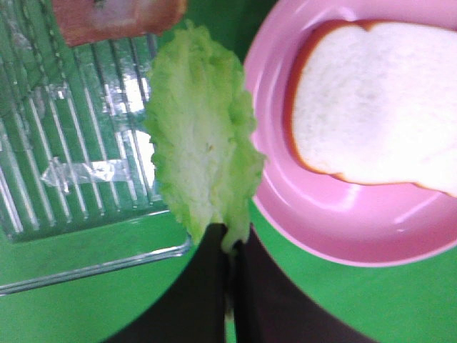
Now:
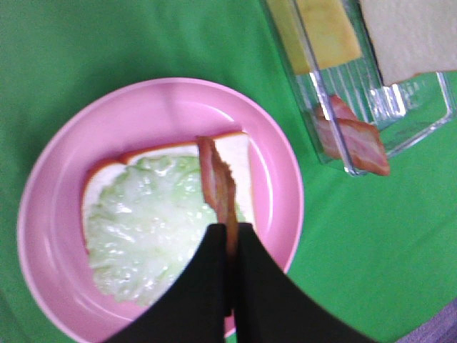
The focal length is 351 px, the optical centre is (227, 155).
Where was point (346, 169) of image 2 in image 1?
out of view
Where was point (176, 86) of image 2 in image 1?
out of view
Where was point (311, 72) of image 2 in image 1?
out of view
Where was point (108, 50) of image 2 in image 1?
out of view
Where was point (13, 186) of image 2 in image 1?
[229, 25]
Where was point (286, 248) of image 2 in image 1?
out of view
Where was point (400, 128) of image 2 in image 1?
out of view
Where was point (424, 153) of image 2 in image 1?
out of view
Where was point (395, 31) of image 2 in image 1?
out of view
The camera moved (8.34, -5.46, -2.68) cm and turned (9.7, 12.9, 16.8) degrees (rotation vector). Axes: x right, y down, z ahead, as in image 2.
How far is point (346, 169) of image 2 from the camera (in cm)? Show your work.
Match in image 1: out of view, so can't triangulate
Depth by eye: about 30.2 cm
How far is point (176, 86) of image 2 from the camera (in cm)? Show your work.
Match in image 1: out of view, so can't triangulate
Depth by eye: about 25.7 cm
